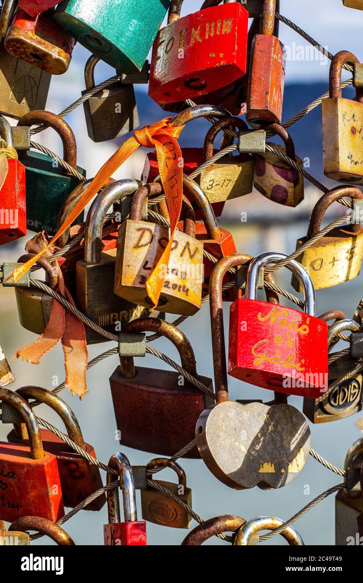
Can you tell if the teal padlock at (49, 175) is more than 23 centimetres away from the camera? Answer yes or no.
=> yes
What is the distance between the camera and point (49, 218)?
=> It's 51.7 centimetres away.
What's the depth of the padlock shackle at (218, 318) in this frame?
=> It's about 48.3 centimetres away.
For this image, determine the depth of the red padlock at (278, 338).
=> That's 45.7 centimetres.
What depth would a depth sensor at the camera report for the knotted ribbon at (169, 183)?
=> 48.6 centimetres or so.
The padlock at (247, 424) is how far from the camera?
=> Maybe 46.8 centimetres.
